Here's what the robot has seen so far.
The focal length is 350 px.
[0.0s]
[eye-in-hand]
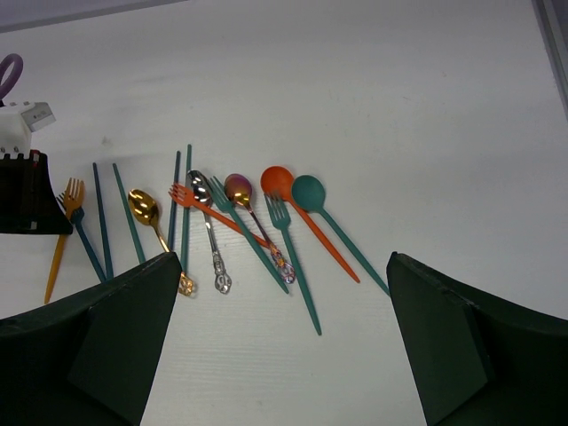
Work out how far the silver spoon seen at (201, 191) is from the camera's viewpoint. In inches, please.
17.6 in
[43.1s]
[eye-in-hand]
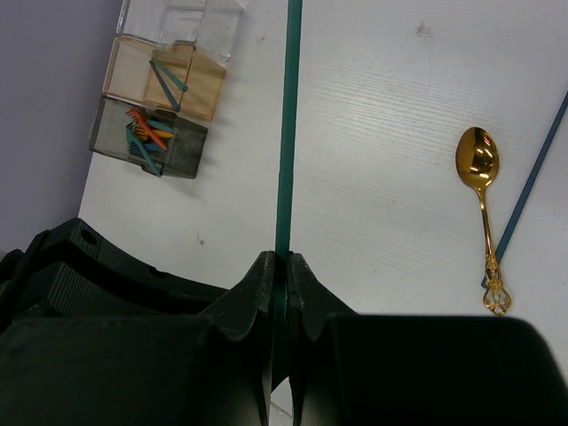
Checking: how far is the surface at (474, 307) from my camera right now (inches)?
12.3 in
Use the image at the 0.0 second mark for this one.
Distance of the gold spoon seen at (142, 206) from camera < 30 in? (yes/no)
yes
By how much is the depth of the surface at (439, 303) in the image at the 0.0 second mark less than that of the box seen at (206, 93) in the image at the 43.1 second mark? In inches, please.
13.6 in
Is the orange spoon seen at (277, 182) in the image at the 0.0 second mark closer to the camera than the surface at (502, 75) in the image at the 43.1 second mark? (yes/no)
no
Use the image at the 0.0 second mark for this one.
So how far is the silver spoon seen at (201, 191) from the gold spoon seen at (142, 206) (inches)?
3.2 in
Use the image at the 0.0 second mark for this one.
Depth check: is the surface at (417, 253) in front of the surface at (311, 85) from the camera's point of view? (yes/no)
yes
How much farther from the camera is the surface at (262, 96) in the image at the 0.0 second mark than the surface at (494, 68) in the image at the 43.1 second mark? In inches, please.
7.1 in
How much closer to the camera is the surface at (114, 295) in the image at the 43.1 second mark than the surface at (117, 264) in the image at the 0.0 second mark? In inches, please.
12.9 in
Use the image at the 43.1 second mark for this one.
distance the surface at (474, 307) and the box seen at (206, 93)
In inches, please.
15.0 in
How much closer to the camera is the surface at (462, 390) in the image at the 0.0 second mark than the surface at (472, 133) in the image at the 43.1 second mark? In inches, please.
8.5 in
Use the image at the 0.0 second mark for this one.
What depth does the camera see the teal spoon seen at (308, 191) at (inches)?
16.9 in
